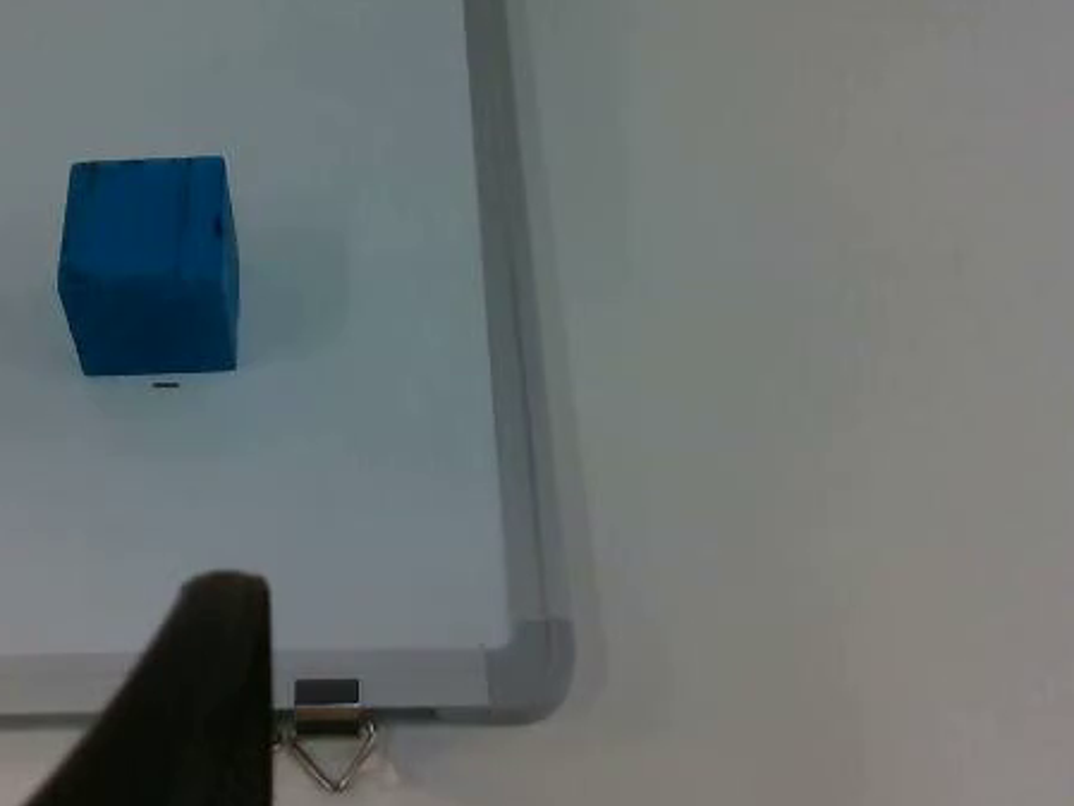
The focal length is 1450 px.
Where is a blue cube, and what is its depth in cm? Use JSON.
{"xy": [151, 266], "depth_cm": 42.4}
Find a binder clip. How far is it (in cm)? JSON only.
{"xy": [328, 740], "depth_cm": 39.0}
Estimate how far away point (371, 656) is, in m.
0.398
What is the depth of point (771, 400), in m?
0.450
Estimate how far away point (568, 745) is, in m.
0.385
